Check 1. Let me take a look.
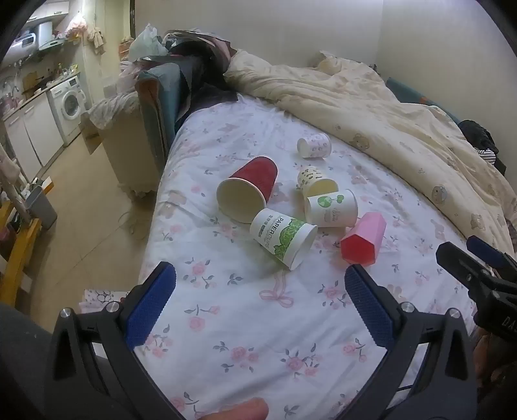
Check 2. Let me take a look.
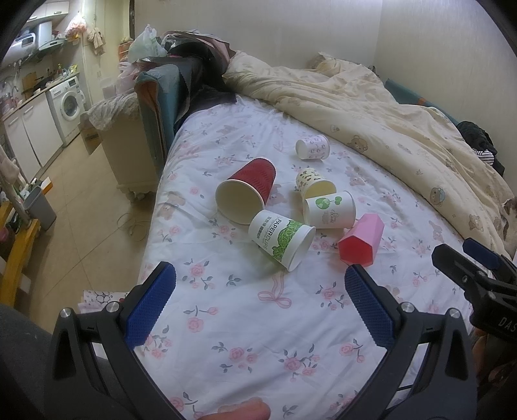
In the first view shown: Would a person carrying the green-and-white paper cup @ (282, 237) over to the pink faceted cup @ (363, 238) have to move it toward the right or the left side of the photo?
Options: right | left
right
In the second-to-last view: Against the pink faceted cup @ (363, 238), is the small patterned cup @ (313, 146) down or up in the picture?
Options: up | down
up
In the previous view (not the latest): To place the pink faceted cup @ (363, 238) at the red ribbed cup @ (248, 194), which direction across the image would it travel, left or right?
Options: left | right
left
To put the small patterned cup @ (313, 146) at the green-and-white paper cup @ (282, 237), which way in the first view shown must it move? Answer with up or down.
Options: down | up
down
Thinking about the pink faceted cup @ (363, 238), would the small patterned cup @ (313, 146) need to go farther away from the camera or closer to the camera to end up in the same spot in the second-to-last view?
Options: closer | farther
closer
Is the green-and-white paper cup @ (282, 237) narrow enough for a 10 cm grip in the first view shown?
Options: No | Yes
Yes
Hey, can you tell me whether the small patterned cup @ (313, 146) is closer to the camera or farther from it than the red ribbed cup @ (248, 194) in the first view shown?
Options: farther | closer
farther
